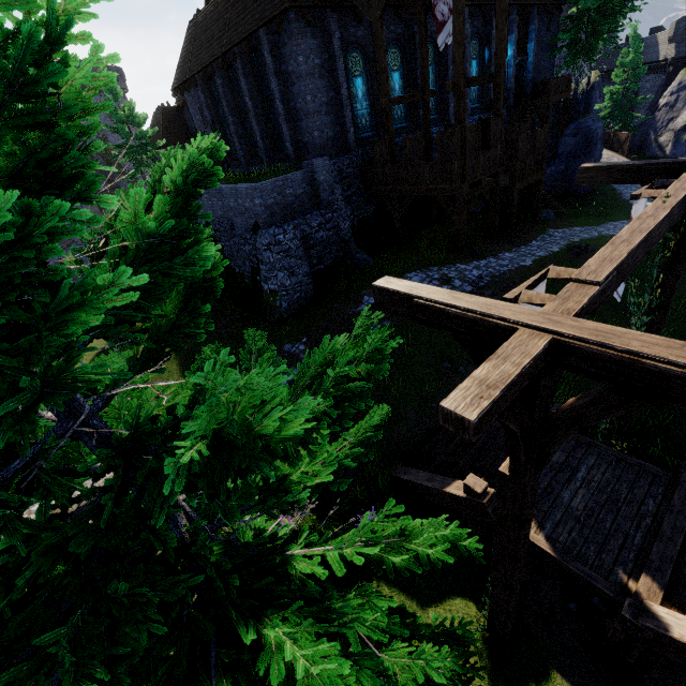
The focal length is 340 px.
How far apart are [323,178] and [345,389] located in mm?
16755

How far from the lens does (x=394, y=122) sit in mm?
20469

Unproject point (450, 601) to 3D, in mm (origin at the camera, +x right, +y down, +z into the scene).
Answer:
(2103, 5053, 6695)

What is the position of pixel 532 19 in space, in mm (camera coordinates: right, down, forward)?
(14108, -24099, 25578)

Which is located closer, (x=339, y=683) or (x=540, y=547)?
(x=339, y=683)

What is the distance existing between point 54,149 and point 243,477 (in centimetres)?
188

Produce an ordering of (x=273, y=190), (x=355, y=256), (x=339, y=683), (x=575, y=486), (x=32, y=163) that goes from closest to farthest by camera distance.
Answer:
(x=32, y=163), (x=339, y=683), (x=575, y=486), (x=273, y=190), (x=355, y=256)

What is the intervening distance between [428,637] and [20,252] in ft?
14.7

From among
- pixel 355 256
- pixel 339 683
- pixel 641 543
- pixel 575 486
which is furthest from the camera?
pixel 355 256

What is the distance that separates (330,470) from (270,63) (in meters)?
19.9

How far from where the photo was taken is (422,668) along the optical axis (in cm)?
281

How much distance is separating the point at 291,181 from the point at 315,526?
48.1 ft

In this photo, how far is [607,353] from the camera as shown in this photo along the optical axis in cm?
232

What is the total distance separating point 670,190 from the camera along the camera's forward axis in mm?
4555

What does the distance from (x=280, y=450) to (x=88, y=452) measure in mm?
1706

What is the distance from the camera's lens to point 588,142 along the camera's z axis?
27.6m

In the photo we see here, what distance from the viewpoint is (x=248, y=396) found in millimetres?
1673

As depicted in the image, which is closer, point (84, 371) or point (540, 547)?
point (84, 371)

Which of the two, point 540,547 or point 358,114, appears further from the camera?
point 358,114

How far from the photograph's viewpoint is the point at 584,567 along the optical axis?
578 centimetres

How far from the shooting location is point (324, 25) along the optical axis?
16.0 metres

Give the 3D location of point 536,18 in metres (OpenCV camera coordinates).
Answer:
(14.37, -24.08, 25.47)

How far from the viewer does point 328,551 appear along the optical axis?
353 cm
